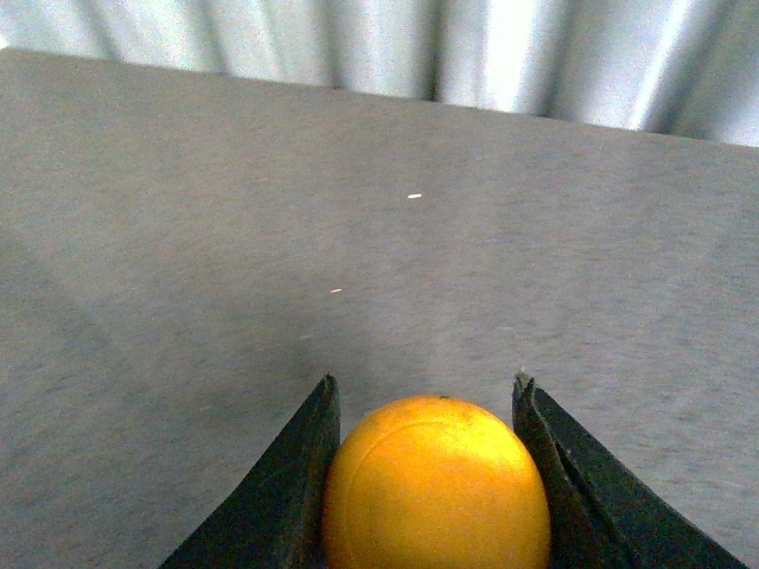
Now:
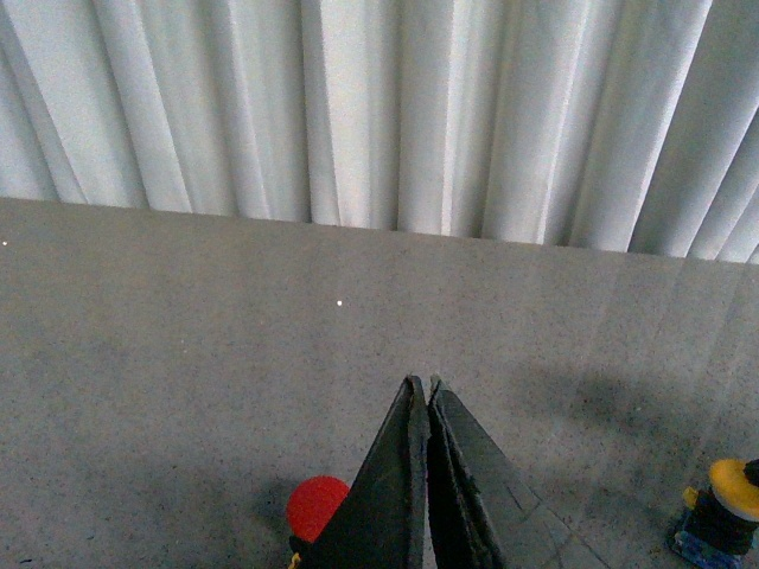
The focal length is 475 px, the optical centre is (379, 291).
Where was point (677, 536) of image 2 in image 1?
out of view
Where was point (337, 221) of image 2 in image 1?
[477, 99]
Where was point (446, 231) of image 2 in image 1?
[636, 120]
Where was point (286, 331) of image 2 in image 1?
[421, 281]
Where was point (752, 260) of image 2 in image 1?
out of view
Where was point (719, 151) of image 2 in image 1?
out of view
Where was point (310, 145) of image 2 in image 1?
out of view
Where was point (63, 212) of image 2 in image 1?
[125, 77]
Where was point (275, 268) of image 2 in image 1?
[396, 172]
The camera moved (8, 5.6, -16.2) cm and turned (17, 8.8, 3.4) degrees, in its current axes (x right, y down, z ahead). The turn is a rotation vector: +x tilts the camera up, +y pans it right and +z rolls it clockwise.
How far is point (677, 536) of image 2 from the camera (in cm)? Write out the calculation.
Match in image 1: out of view, so can't triangulate
Estimated depth ≈ 30.7 cm
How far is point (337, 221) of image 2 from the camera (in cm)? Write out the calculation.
Match in image 1: (477, 99)
Lens distortion: small
Without the rotation = (477, 99) rotated by (-17, -8.8, -3.4) degrees = (392, 249)
Shift in x = 392 - 337 = 55 px
Pixels from centre = 392 - 379 = 13 px
Depth = (focal length × move right - pixels from centre × move ahead) / shift = (475 × 8 - 13 × (-16.2)) / 55 = (3800 - (-210.6)) / 55 = 4010.6 / 55 = 72.9 cm
